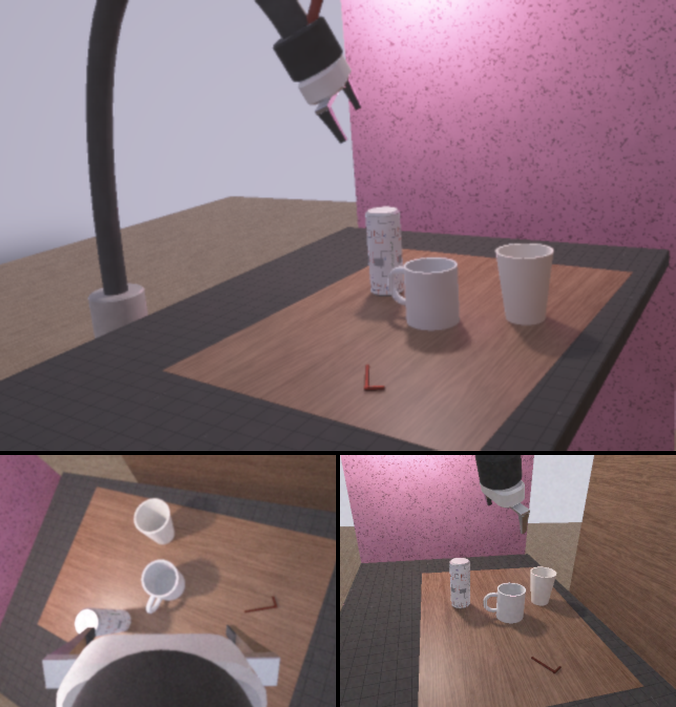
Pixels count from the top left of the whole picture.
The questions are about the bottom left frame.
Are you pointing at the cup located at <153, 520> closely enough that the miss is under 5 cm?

no

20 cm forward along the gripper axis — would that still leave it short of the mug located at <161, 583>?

yes

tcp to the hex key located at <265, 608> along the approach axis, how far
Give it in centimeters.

Roughly 22.2 cm ahead of the tips.

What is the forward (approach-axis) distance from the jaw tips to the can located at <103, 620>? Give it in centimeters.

18.4 cm along the approach axis.

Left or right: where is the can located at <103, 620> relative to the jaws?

Hmm, left.

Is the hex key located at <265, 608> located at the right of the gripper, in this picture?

yes

